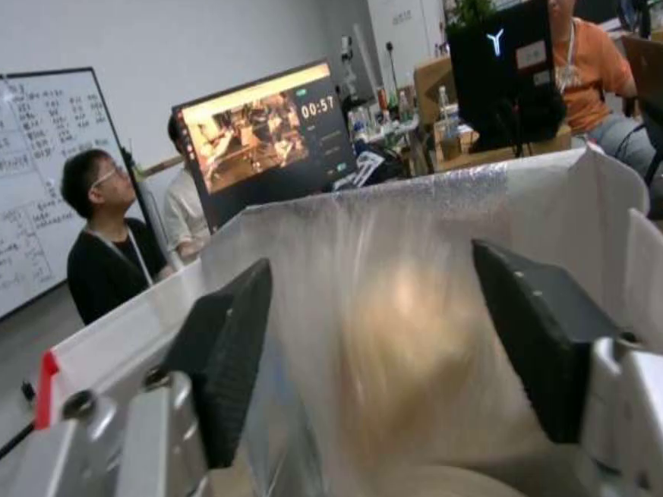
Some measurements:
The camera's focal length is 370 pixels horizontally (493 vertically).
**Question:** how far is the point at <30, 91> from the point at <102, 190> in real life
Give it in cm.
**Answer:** 110.7 centimeters

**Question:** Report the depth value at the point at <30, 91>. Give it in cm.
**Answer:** 213.5 centimeters

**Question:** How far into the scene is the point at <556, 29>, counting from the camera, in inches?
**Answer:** 69.2 inches

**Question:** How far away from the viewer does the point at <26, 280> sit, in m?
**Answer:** 2.050 meters

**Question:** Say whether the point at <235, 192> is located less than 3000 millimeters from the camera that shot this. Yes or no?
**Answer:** yes

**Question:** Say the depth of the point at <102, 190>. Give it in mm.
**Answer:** 1531 millimeters

